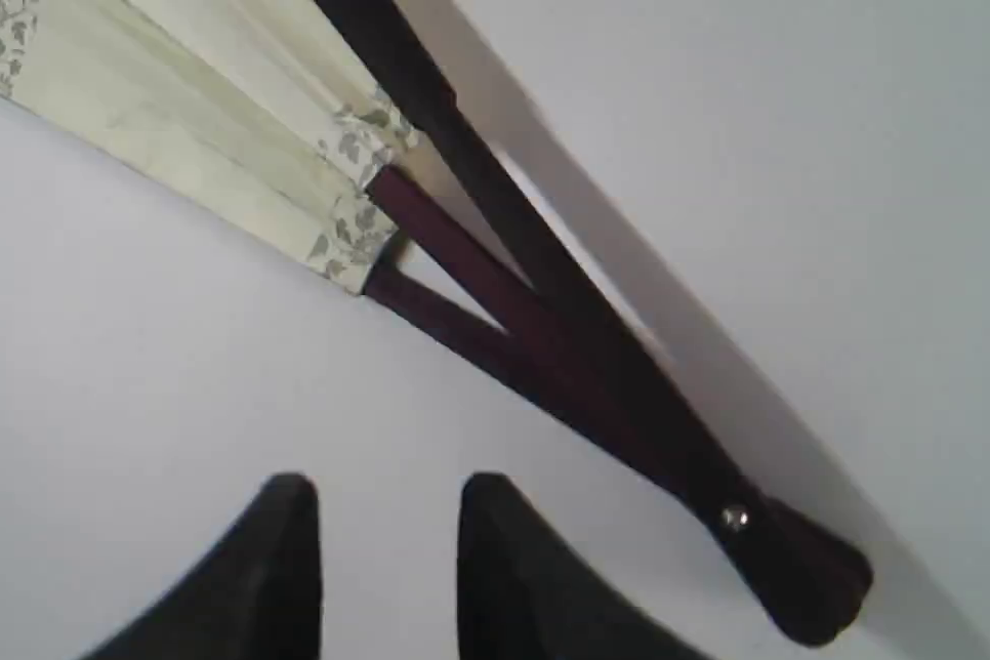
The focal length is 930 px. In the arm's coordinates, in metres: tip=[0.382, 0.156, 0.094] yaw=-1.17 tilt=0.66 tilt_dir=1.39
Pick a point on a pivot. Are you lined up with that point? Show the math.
Pivot: at (734, 518)
Going straight down, the gripper lands at: (619, 456)
Gap right in the image ≈ 0.028 m
Gap up in the image ≈ -0.006 m
Image right, in the arm's axes = (cos(yaw), sin(yaw)) = (cos(-1.17), sin(-1.17)) = (0.390, -0.921)
Image up, in the arm's axes = (-sin(yaw), cos(yaw)) = (0.921, 0.390)
Move = gap right × image right + gap up × image up = 0.028 × (0.390, -0.921) + (-0.006) × (0.921, 0.390) = (0.005, -0.028) m
New position = tip + move = (0.382, 0.156) + (0.005, -0.028) = (0.387, 0.128) m
Distance to move = √(0.005² + (-0.028)²) = 0.028 m
Lined up (within 0.02 m)? 0.028 ≥ 0.02, so no
